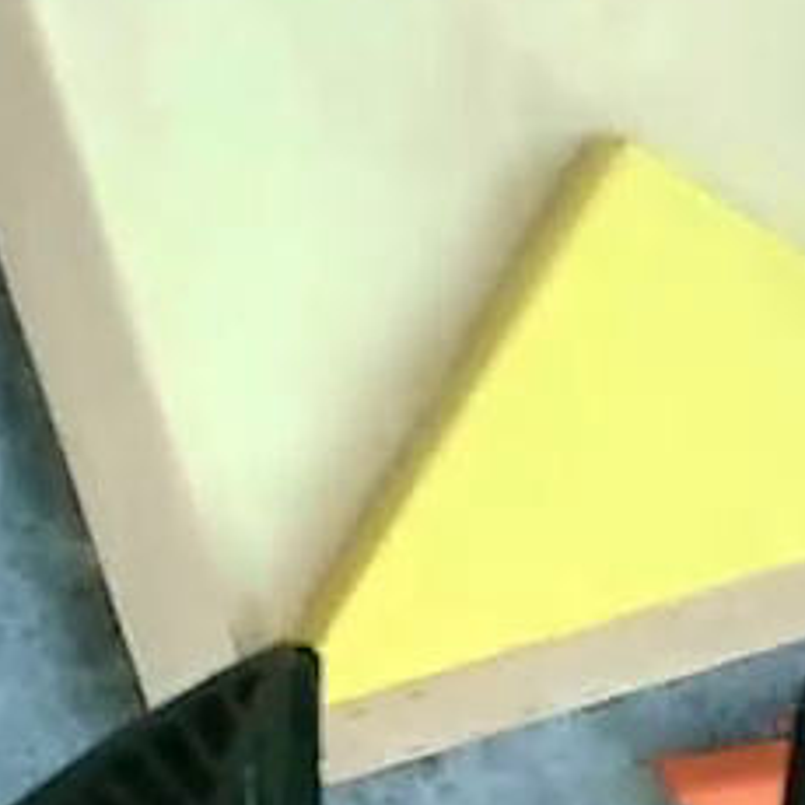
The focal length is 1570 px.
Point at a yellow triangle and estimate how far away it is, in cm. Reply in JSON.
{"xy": [684, 411], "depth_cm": 16.2}
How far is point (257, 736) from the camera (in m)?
0.109
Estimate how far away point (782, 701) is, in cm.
18.3
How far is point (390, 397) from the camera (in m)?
0.165
